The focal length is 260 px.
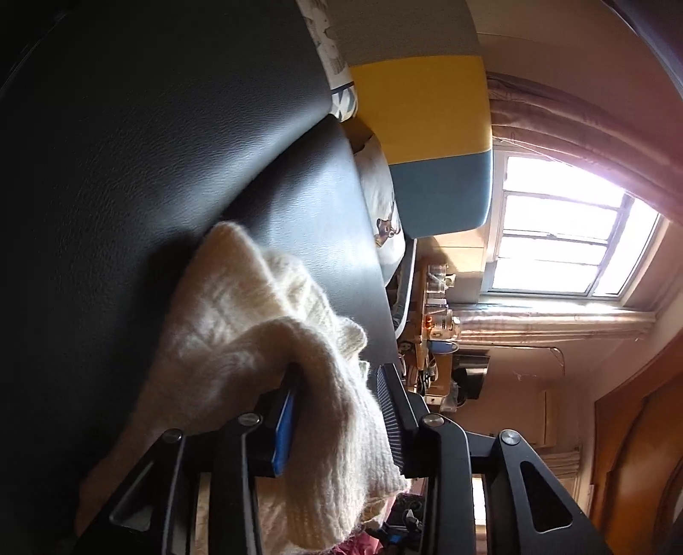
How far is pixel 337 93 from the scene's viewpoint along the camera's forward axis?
0.463 m

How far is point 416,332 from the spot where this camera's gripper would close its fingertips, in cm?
121.3

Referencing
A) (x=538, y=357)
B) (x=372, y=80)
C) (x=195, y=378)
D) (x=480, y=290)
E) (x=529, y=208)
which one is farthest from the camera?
(x=538, y=357)

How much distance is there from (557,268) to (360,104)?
1629 millimetres

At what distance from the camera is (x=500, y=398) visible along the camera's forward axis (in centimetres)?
263.2

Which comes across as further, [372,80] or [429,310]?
[429,310]

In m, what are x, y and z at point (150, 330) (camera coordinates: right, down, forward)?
(-0.091, 0.015, 0.100)

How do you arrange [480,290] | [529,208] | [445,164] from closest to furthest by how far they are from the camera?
1. [445,164]
2. [529,208]
3. [480,290]

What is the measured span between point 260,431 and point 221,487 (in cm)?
2.4

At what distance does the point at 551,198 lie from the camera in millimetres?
997

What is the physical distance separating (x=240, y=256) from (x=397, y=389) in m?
0.098

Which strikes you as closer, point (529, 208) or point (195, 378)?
point (195, 378)

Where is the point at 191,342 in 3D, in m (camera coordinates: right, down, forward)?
(-0.070, 0.020, 0.108)

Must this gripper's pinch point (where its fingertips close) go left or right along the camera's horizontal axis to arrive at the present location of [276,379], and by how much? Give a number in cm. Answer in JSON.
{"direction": "left", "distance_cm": 2.8}

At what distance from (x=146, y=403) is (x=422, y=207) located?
3.391 feet

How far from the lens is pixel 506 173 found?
1018mm

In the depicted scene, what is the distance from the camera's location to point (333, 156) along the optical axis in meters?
0.283

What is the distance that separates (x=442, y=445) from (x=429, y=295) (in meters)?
1.505

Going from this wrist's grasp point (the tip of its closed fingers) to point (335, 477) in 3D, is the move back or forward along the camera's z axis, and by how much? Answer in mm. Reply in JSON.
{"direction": "back", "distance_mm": 56}

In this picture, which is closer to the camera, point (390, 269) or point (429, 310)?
point (390, 269)

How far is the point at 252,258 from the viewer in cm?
13.1

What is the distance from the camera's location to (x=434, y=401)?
2.328 metres

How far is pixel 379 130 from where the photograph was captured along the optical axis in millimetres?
716

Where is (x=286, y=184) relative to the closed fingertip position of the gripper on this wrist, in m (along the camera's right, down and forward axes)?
(-0.047, -0.133, 0.077)

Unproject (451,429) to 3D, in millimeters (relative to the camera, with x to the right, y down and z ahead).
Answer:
(34, 40, 68)

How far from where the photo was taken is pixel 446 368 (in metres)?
2.265

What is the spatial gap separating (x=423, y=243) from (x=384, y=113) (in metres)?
0.881
